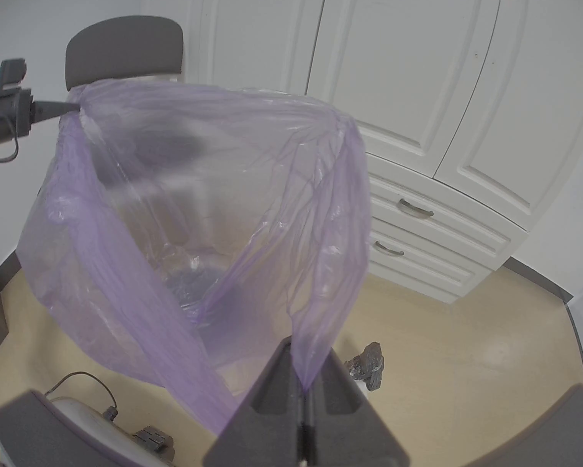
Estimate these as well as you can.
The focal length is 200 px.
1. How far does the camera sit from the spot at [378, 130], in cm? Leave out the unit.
45.0
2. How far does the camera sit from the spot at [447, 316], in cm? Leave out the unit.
64.2
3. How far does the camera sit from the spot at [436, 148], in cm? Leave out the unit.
40.7
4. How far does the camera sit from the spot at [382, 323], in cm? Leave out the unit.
60.8
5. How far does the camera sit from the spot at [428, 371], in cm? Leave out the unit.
48.2
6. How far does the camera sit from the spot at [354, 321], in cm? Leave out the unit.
60.7
